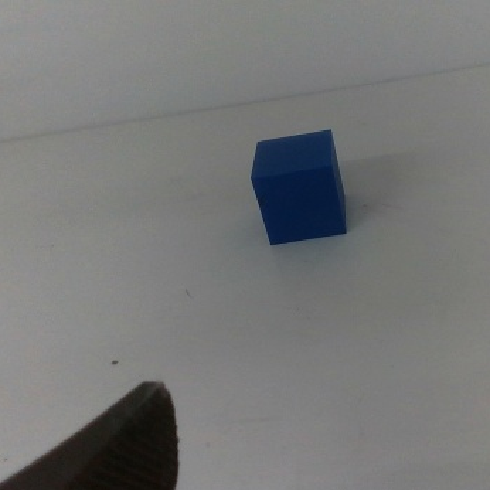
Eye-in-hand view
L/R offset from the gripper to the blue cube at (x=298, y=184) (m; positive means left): 0.03
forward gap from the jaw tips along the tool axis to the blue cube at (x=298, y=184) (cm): 29
